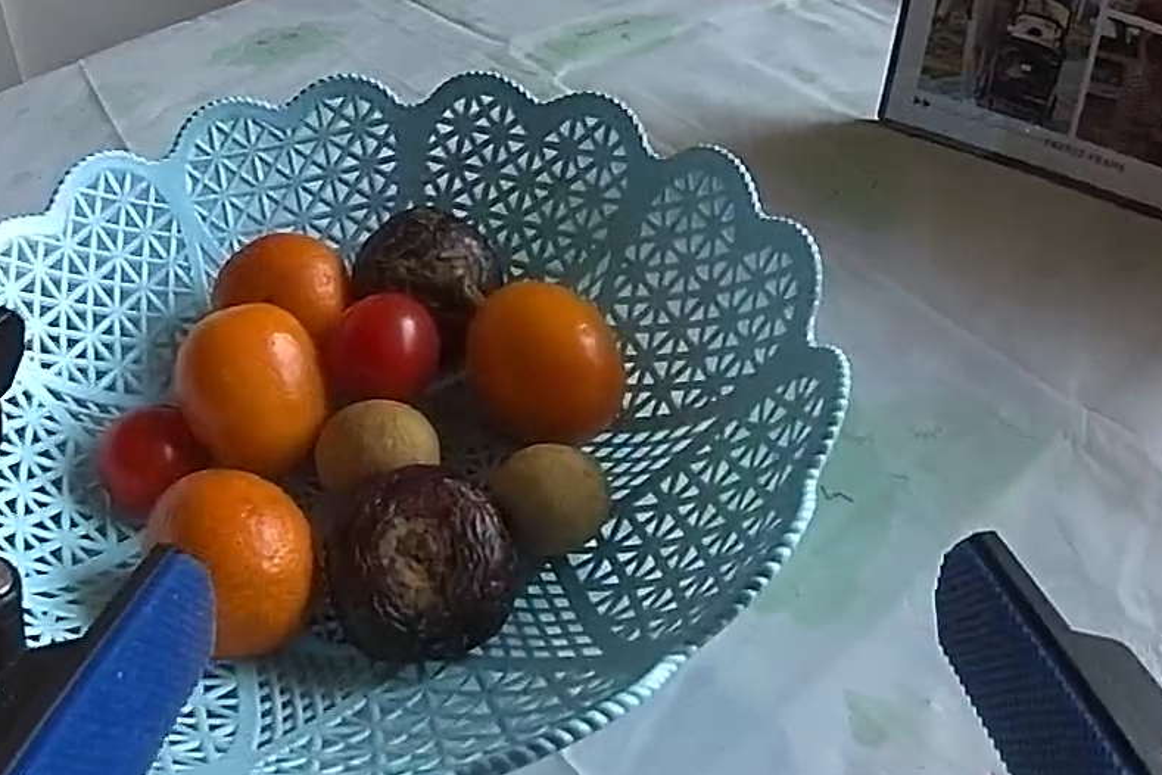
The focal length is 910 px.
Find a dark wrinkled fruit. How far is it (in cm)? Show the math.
Pixel: (423, 556)
Opposite edges: (327, 577), (514, 549)
Apparent span = sqrt((514 - 327)^2 + (577 - 549)^2) = 189 px
True span ≈ 3.8 cm
Depth = focal length * true span / apparent span = 910 * 3.8 / 189 = 18.3 cm
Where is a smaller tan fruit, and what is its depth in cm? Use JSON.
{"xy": [374, 436], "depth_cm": 19.5}
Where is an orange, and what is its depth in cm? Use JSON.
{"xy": [234, 523], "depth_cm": 16.4}
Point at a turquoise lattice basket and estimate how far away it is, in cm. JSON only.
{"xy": [710, 290], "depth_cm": 22.5}
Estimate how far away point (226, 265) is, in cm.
23.5
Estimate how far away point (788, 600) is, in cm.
19.3
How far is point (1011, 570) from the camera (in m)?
0.095
